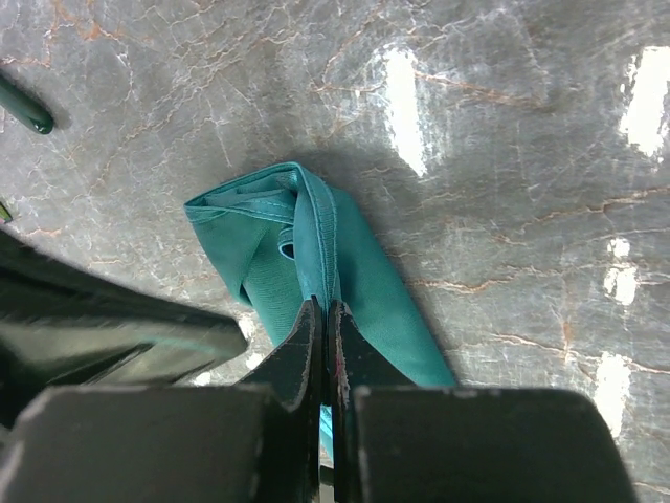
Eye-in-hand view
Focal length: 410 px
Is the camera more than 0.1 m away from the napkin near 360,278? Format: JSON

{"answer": true}

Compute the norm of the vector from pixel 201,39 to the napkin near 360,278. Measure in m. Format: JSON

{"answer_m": 0.125}

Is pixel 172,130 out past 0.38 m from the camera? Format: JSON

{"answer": false}

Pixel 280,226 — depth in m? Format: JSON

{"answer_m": 0.193}

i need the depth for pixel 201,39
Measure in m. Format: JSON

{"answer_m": 0.176}

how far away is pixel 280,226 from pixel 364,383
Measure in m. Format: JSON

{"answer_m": 0.125}

